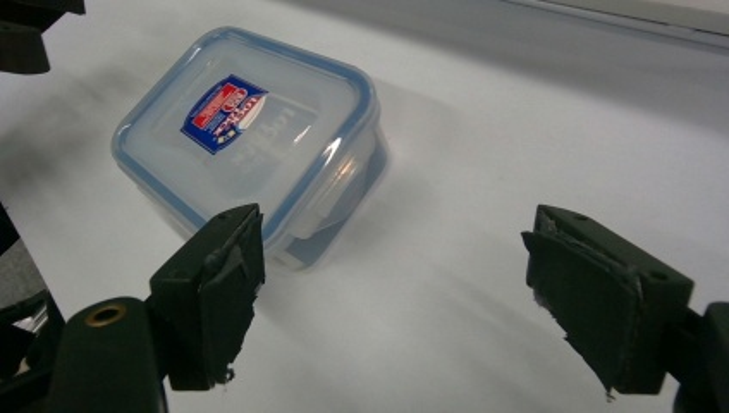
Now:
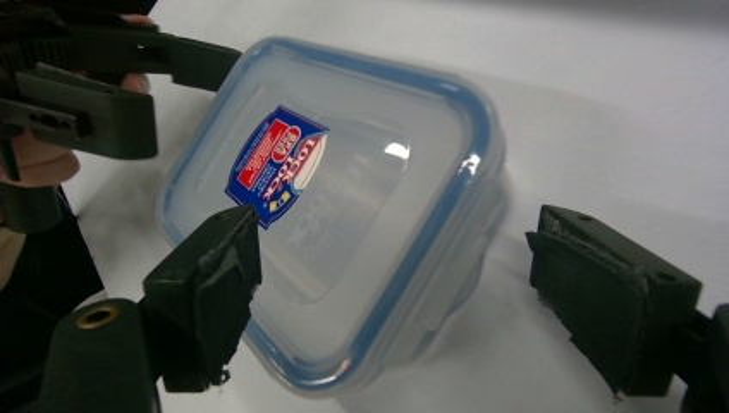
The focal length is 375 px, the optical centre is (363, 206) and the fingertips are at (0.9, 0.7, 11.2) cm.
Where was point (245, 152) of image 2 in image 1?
[199, 104]
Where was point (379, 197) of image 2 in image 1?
[298, 135]
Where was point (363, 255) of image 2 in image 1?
[283, 168]
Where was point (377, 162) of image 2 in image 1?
[299, 115]
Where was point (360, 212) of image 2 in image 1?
[284, 144]
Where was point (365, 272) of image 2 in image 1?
[284, 178]
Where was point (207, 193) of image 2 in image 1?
[163, 131]
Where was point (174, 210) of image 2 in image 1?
[129, 143]
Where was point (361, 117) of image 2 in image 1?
[292, 87]
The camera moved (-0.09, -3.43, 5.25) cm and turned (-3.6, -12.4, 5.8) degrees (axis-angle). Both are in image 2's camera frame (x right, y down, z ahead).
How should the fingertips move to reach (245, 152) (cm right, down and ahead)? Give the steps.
Same point in image 1: (199, 104)
Lens distortion: small
Without the rotation = (199, 104) rotated by (3.6, 12.4, -5.8) degrees = (277, 99)
Parallax in y = 99 - 152 = -53 px
Pixels from centre = 99 - 206 = -107 px
Depth = (focal length × move down - pixels from centre × move ahead) / parallax = (375 × (-3.43) - (-107) × 5.25) / (-53) = (-1286.25 - (-561.75)) / (-53) = -724.5 / (-53) = 13.7 cm
Right of the camera = (x - centre x) × depth / focal length = (245 - 363) × 13.7 / 375 = -4.3 cm
Down from the camera = (y - centre y) × depth / focal length = (152 - 206) × 13.7 / 375 = -2.0 cm
From the fingertips = (right, down, depth) - fingertips = (-4.3, -2.0, 13.7) - (0.9, 0.7, 11.2) = (-5.2, -2.7, 2.5) cm
Between the fingers? no
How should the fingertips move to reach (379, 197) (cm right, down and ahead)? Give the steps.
Same point in image 1: (298, 135)
Lens distortion: small
Without the rotation = (298, 135) rotated by (3.6, 12.4, -5.8) degrees = (371, 114)
Parallax in y = 114 - 197 = -83 px
Pixels from centre = 114 - 206 = -92 px
Depth = (focal length × move down - pixels from centre × move ahead) / parallax = (375 × (-3.43) - (-92) × 5.25) / (-83) = (-1286.25 - (-483)) / (-83) = -803.25 / (-83) = 9.7 cm
Right of the camera = (x - centre x) × depth / focal length = (379 - 363) × 9.7 / 375 = 0.4 cm
Down from the camera = (y - centre y) × depth / focal length = (197 - 206) × 9.7 / 375 = -0.2 cm
From the fingertips = (right, down, depth) - fingertips = (0.4, -0.2, 9.7) - (0.9, 0.7, 11.2) = (-0.5, -0.9, -1.5) cm
Between the fingers? maybe
